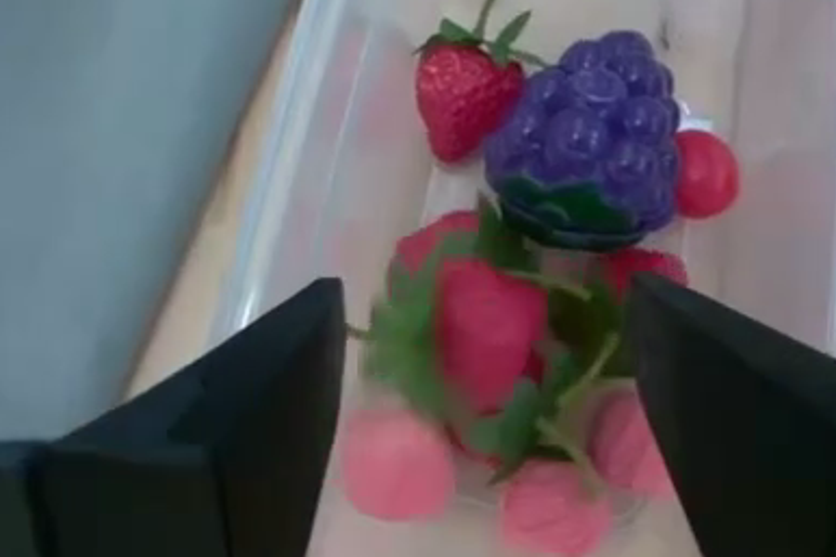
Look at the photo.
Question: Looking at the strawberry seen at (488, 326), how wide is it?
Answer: 22 mm.

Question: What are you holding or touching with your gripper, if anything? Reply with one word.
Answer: Unclear

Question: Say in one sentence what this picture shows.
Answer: A dark two-jawed gripper is over a clear plastic container of red, pink and purple toy-like fruits.

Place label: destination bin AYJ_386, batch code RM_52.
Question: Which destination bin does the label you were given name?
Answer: The label names destination bin AYJ_386.

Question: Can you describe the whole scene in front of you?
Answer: I'm looking down into a clear plastic container holding what look like toy fruits. There are red strawberries with green leaves, a large purple berry, a small round red piece and some pink pieces. The two dark jaws of my gripper reach in from the lower corners, and a grey-blue surface is at the left.

